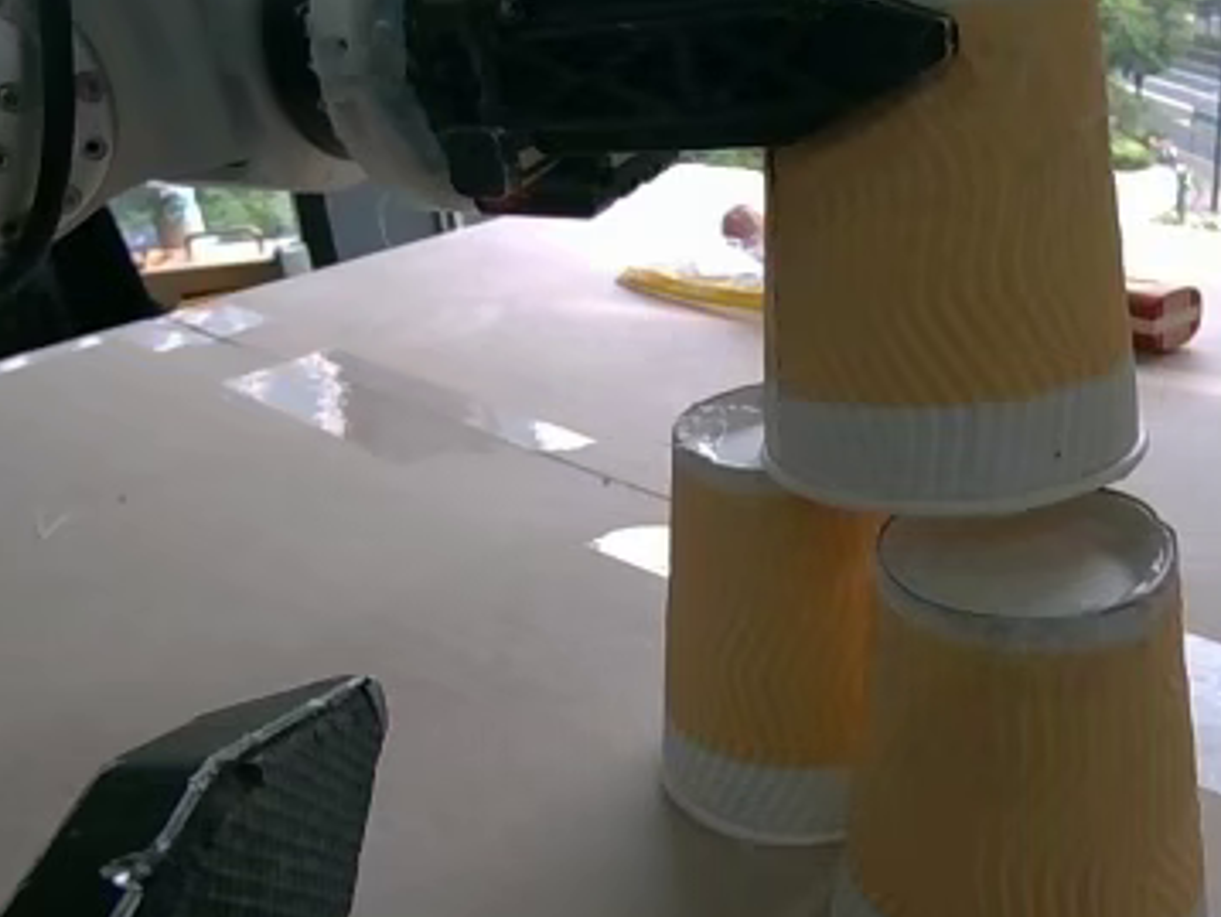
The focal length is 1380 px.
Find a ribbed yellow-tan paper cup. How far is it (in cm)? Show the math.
Pixel: (1021, 905)
Opposite edges: (855, 793), (1191, 761)
Size in the image = √((1191 - 855)² + (793 - 761)²) = 338 px
Real size ≈ 6.0 cm
Distance from the camera = focal length · real size / size in the image = 1380 · 6.0 / 338 = 24.5 cm
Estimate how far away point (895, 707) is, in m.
0.242
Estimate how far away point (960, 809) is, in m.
0.235
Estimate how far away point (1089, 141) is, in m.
0.213
